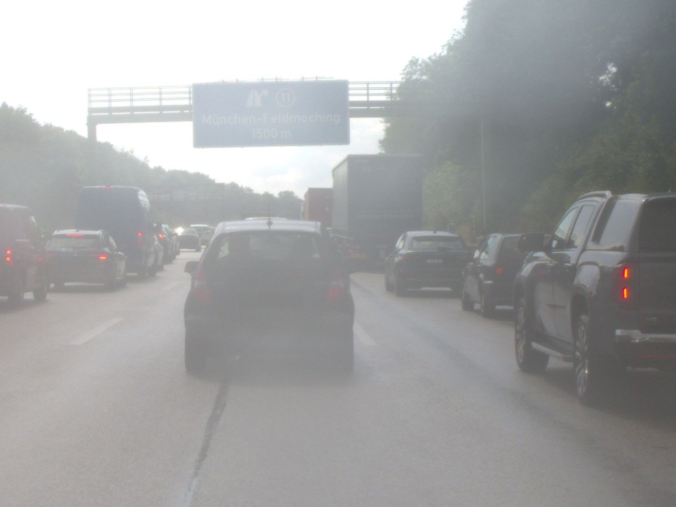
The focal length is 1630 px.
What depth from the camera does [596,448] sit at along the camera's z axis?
1118 centimetres

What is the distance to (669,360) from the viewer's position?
12653 millimetres

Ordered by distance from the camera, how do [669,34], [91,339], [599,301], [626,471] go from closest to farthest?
[626,471] → [599,301] → [91,339] → [669,34]

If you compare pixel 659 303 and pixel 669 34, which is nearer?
pixel 659 303

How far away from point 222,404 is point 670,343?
12.5 feet

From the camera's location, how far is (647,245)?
12.7m

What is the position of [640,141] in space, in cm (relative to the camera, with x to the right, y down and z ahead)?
(1315, -485, 7152)

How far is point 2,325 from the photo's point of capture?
80.5ft

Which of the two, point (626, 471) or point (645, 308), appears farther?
point (645, 308)

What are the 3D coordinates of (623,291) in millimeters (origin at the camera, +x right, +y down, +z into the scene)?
(2236, 291, 12856)

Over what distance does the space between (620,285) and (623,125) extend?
64063 mm

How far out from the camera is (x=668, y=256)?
12.7 m

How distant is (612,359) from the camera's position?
13.2 meters

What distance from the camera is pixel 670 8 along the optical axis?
6059 cm

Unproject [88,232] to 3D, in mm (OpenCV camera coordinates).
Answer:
(-5747, -487, 37567)

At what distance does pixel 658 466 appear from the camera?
34.6ft

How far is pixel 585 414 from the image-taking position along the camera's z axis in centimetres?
1336

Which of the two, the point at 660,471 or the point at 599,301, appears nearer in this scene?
the point at 660,471

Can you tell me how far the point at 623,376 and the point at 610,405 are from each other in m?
0.50

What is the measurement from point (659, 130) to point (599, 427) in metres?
55.0

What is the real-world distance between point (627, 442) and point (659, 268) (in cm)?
158

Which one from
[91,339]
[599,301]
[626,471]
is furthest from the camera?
[91,339]

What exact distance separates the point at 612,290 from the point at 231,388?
4457mm
